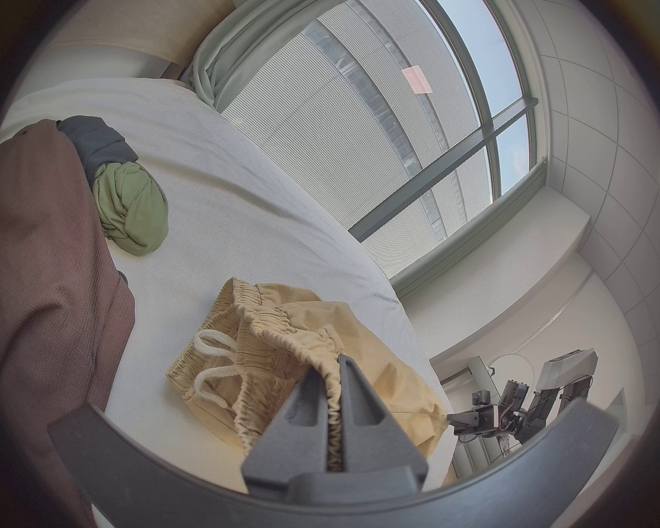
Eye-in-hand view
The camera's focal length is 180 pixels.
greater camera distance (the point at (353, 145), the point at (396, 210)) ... The point at (396, 210).
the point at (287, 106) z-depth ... 79.9 cm.
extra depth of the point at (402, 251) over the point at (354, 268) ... 90.7 cm.
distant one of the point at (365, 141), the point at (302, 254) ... The point at (365, 141).
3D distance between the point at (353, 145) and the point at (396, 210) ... 59.5 cm.
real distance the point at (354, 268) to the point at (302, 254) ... 38.2 cm.
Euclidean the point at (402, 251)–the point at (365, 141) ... 108.3 cm.
